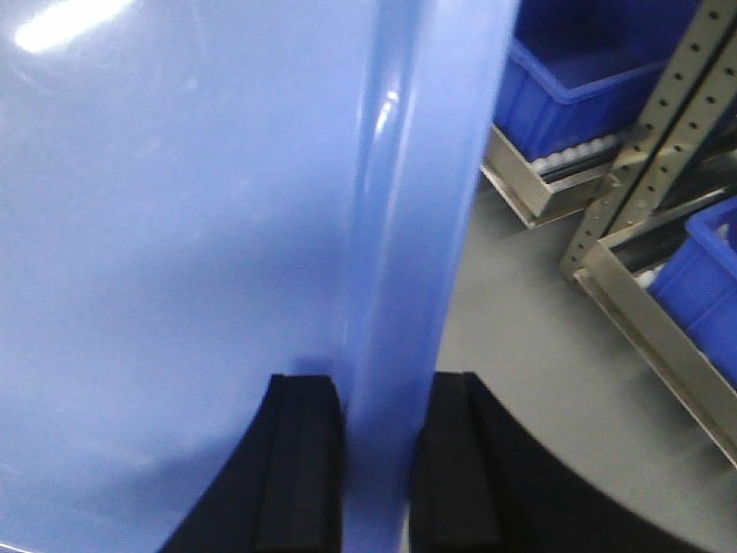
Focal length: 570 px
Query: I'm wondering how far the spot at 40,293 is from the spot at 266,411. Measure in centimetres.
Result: 7.2cm
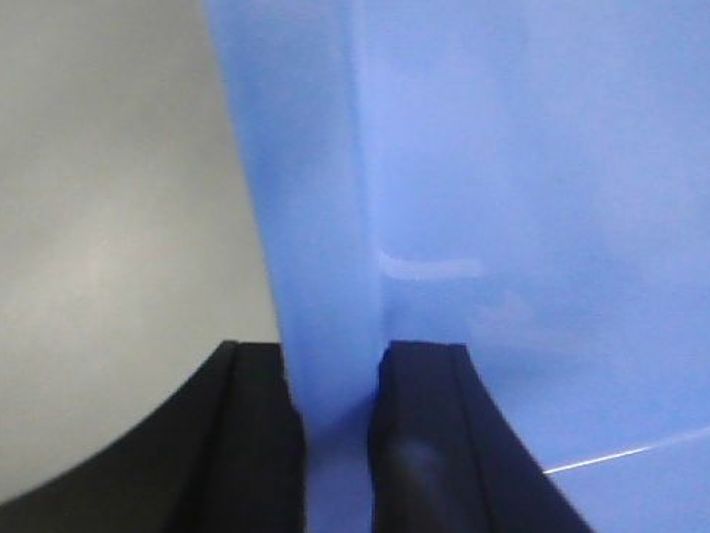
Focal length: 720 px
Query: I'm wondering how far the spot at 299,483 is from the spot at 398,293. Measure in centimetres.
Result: 8.0cm
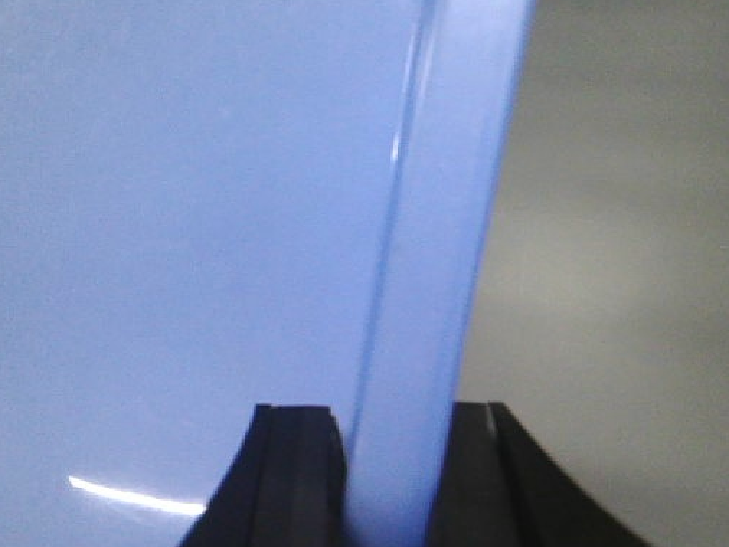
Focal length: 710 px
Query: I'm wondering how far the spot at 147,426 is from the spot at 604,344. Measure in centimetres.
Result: 100.9cm
